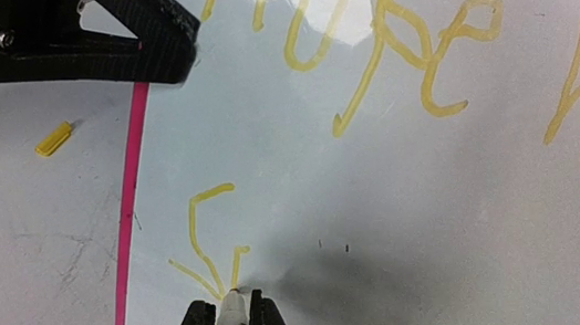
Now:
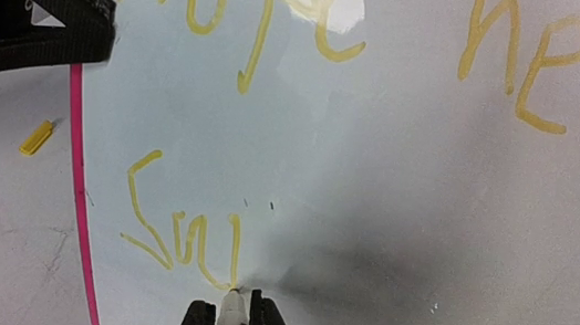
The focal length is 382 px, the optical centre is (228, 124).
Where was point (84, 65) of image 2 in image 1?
[151, 84]
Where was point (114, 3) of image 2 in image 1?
[198, 22]
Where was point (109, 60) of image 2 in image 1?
[184, 82]
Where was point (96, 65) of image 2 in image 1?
[168, 86]
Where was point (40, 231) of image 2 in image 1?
[56, 238]
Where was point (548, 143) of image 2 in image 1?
out of view
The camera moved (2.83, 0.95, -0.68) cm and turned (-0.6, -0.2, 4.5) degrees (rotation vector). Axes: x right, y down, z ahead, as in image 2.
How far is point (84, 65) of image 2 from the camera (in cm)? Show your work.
In image 1: (151, 84)
Lens distortion: too large to triangulate
Depth by eye ≈ 14.0 cm
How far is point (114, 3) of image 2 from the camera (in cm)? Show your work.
In image 1: (198, 22)
Lens distortion: too large to triangulate
Depth by eye ≈ 12.5 cm
